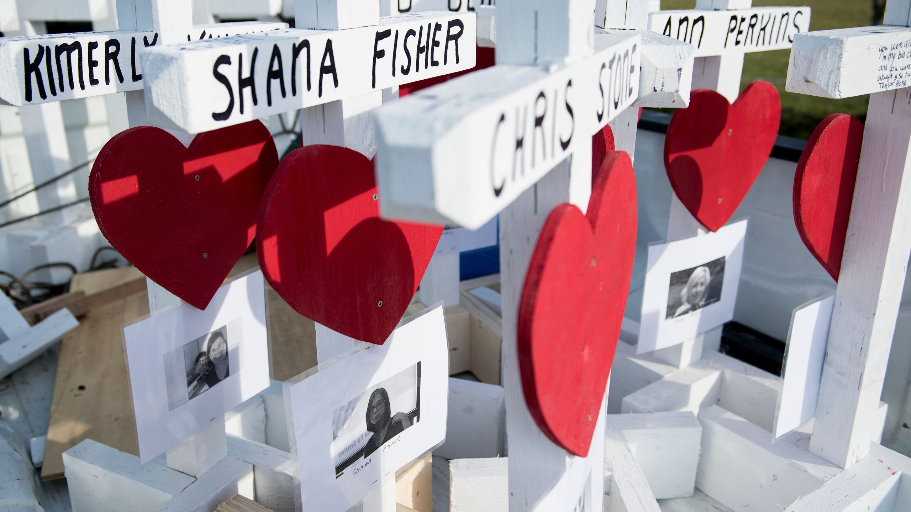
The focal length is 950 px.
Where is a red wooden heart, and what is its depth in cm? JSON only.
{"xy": [578, 307], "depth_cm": 100.3}
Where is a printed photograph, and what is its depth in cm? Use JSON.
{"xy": [375, 417], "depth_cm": 134.7}
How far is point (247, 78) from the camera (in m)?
1.044
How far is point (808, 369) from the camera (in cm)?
164.2
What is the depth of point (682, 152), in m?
1.693
